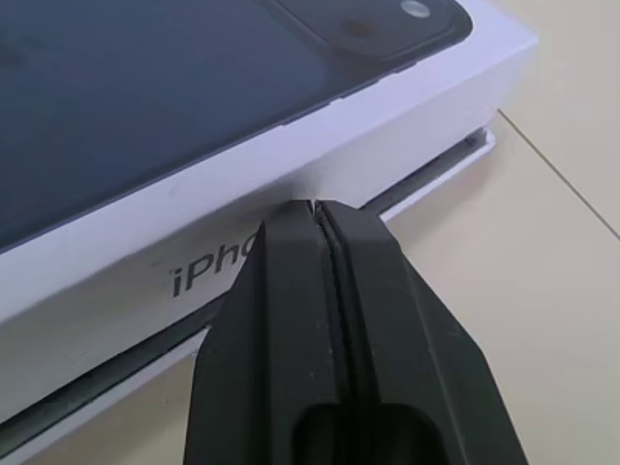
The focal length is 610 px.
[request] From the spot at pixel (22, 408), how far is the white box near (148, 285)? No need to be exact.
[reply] 3 cm
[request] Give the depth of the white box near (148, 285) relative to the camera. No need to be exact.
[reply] 9 cm
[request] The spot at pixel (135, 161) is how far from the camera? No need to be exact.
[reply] 9 cm
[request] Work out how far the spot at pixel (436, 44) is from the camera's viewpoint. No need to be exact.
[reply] 13 cm
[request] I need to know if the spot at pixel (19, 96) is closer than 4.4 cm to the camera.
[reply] No
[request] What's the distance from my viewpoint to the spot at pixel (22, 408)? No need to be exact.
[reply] 9 cm
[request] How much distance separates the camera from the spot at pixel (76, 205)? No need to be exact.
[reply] 8 cm
